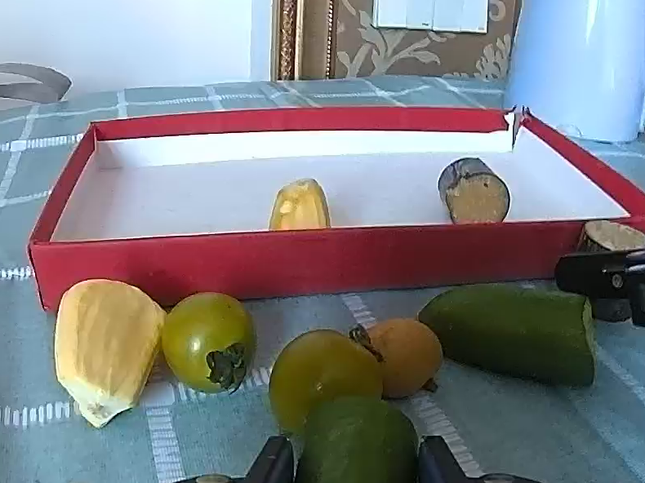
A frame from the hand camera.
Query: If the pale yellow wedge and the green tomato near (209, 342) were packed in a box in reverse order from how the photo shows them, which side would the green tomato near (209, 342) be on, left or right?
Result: left
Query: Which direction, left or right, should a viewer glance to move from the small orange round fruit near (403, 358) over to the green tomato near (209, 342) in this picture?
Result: left
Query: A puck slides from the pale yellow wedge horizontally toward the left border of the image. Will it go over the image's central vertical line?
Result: no
